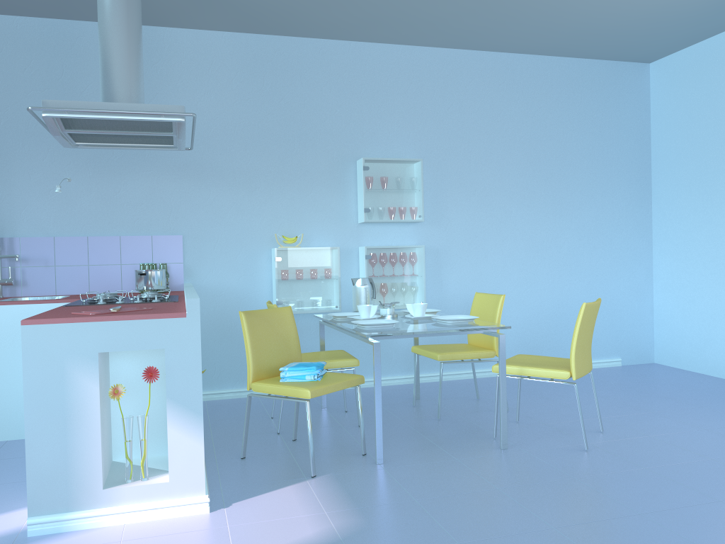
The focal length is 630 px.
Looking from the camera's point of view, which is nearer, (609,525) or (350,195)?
(609,525)

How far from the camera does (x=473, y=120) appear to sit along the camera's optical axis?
15.7 ft

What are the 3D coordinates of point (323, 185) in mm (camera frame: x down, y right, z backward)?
(-612, -275, -4470)

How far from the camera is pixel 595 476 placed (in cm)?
262

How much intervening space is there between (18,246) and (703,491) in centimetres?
391

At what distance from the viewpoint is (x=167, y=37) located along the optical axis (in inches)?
164

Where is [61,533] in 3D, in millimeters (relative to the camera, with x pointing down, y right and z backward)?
(912, -1053, -2195)

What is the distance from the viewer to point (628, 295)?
17.0ft

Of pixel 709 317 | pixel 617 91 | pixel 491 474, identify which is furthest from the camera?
pixel 617 91

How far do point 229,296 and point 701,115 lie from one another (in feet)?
12.2

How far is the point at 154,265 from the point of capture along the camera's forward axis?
396cm

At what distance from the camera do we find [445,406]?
392 centimetres

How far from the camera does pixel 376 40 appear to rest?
4.51m

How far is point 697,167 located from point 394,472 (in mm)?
3538

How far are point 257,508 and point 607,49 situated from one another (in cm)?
426

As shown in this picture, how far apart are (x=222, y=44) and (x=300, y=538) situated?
334 cm

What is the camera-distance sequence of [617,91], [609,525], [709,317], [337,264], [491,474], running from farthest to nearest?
[617,91] > [709,317] > [337,264] > [491,474] > [609,525]

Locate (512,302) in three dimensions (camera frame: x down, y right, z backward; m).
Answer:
(0.23, 1.17, -4.90)

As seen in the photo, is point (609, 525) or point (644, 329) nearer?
point (609, 525)

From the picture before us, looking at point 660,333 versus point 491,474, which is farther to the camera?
point 660,333

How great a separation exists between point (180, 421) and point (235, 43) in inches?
114

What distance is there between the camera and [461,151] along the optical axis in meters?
4.76

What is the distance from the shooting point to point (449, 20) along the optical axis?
4.17m
